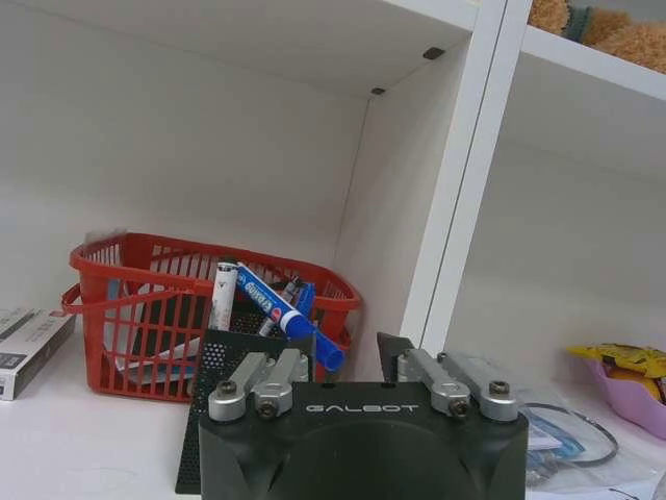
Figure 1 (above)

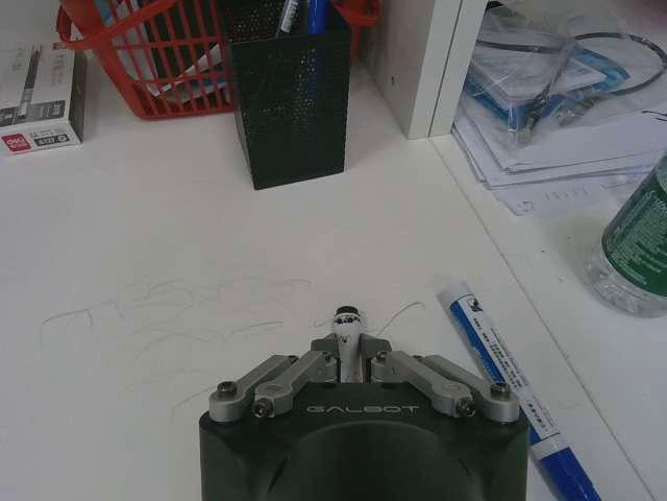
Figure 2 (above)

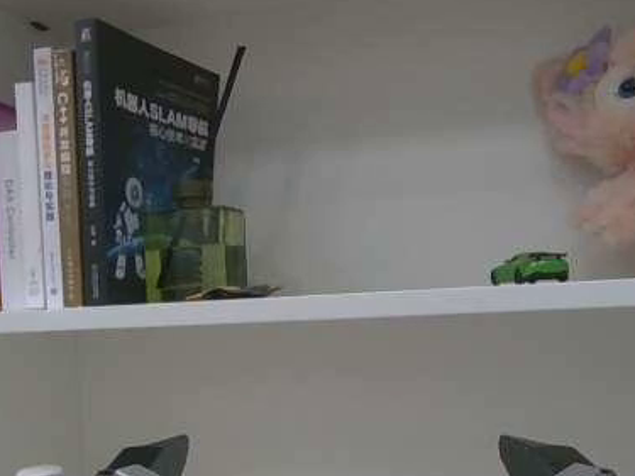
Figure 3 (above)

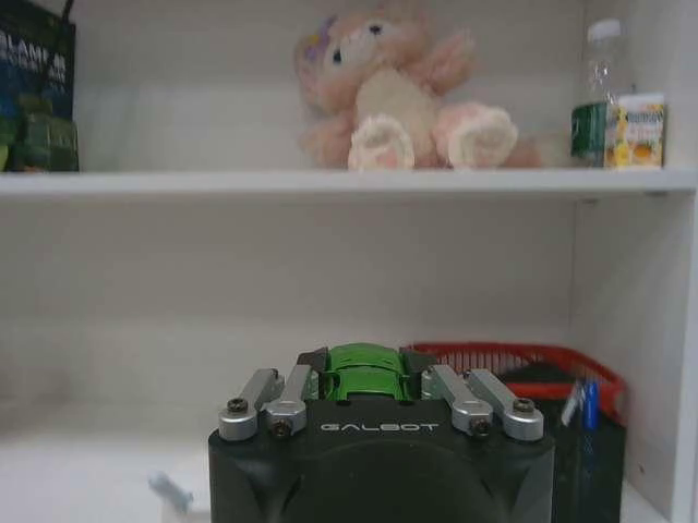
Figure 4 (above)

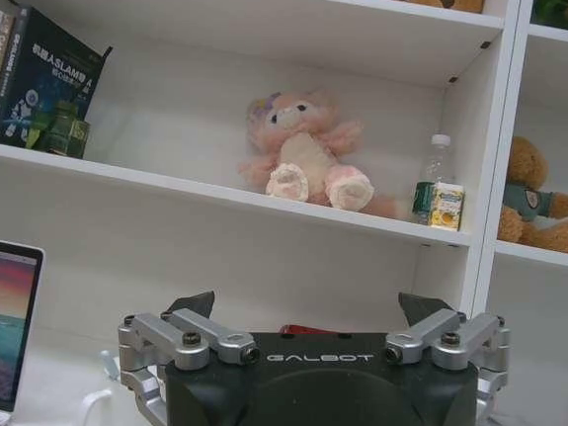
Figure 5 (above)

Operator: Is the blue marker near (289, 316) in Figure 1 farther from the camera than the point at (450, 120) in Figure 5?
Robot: no
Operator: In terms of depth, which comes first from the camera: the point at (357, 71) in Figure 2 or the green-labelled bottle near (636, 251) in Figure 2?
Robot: the green-labelled bottle near (636, 251) in Figure 2
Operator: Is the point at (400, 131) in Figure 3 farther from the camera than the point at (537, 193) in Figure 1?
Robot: yes
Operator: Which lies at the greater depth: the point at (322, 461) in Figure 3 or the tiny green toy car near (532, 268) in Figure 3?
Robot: the point at (322, 461) in Figure 3
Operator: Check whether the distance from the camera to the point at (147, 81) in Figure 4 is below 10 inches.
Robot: no
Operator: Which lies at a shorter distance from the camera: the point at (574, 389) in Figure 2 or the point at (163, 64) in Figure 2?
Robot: the point at (574, 389) in Figure 2
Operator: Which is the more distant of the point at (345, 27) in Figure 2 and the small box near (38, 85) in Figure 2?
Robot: the small box near (38, 85) in Figure 2
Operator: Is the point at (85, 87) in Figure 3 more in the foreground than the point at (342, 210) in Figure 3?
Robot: yes
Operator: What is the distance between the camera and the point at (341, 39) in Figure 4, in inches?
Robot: 21.0 inches
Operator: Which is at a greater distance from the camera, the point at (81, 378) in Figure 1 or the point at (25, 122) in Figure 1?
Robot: the point at (25, 122) in Figure 1
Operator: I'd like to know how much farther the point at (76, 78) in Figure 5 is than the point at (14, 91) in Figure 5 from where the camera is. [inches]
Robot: 4.9 inches
